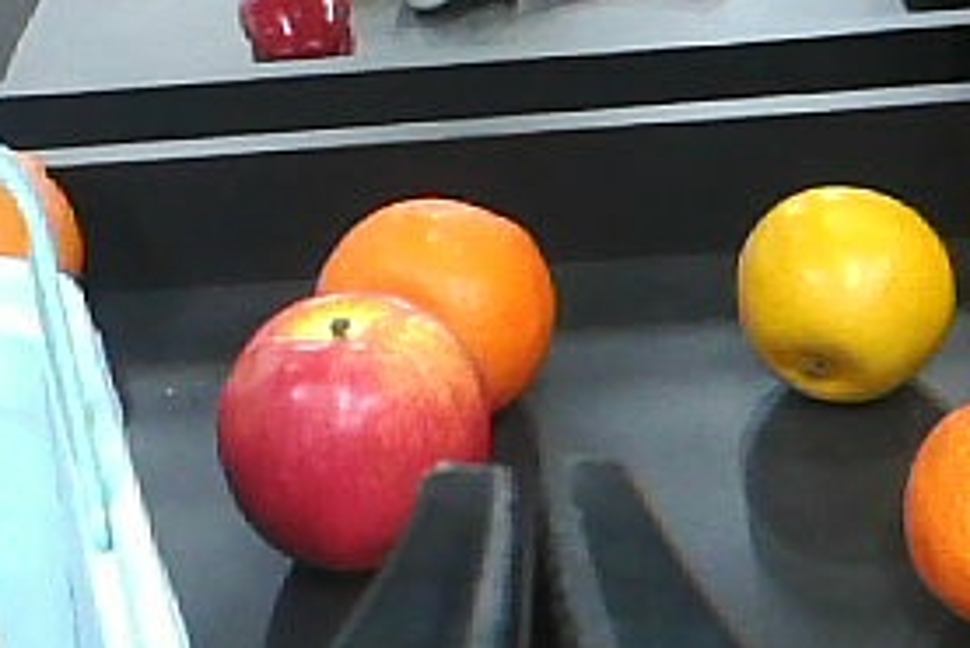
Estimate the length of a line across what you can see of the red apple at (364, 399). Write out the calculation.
Real span ≈ 9.2 cm
Edges: (248, 516), (441, 323)
Apparent span = sqrt((441 - 248)^2 + (516 - 323)^2) = 273 px
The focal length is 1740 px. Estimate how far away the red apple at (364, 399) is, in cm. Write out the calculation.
Depth = focal length * real span / apparent span = 1740 * 9.2 / 273 = 58.6 cm
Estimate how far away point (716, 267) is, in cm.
82.5
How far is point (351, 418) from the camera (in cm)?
57.9
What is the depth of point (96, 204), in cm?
84.3
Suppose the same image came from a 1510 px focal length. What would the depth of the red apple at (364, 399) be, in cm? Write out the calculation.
Depth = focal length * real span / apparent span = 1510 * 9.2 / 273 = 50.9 cm
